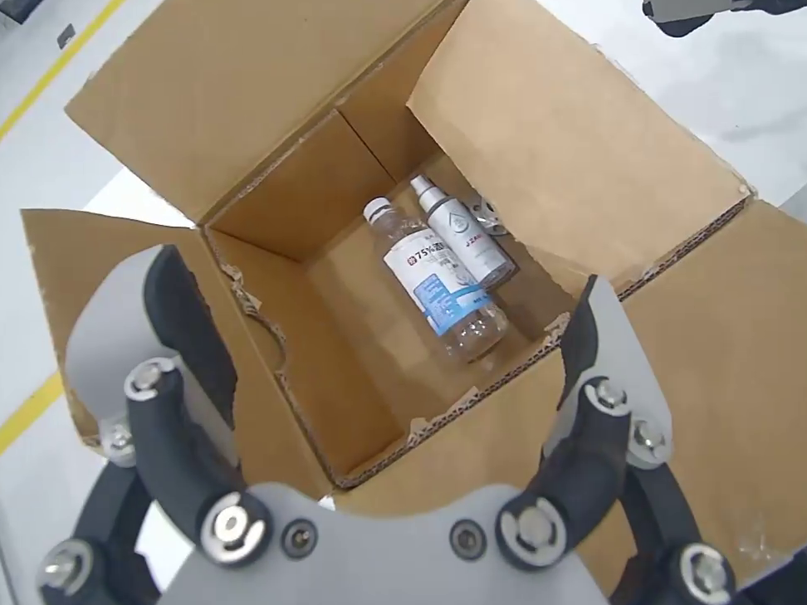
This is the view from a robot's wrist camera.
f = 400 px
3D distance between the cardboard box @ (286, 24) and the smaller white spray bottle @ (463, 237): 22.9 centimeters
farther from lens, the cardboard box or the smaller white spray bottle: the smaller white spray bottle
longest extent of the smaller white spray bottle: 14.1 centimeters
